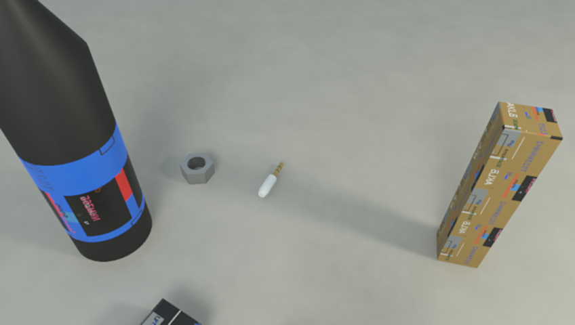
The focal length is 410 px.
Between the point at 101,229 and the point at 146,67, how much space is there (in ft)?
1.323

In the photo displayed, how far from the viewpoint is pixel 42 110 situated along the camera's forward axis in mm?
311

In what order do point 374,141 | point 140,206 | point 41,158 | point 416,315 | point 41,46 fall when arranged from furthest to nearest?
1. point 374,141
2. point 140,206
3. point 416,315
4. point 41,158
5. point 41,46

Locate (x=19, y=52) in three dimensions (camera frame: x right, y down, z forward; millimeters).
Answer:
(-189, -78, 289)

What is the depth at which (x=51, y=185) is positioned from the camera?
0.368 meters

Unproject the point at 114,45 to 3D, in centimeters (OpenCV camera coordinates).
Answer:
(-33.3, -22.7, 79.1)

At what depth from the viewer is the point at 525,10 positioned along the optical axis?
91.9 centimetres

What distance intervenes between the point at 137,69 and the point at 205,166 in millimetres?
305

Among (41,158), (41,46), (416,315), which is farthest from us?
(416,315)

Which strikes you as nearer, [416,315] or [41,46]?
[41,46]

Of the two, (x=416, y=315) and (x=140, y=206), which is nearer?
(x=416, y=315)

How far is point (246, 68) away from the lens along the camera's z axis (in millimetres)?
739

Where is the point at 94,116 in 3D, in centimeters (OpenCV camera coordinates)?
(-16.3, -3.9, 34.7)

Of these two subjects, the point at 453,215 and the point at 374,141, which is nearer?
the point at 453,215

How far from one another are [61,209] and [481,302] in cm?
43.6

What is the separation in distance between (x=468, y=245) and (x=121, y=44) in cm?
70.2

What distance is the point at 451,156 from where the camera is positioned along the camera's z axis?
587mm

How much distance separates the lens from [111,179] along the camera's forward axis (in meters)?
0.392

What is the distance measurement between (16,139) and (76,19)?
2.110ft

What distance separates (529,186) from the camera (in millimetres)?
361

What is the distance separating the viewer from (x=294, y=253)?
47.0cm

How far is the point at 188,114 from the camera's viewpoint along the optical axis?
2.119 ft

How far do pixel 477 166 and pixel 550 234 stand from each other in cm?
20.0
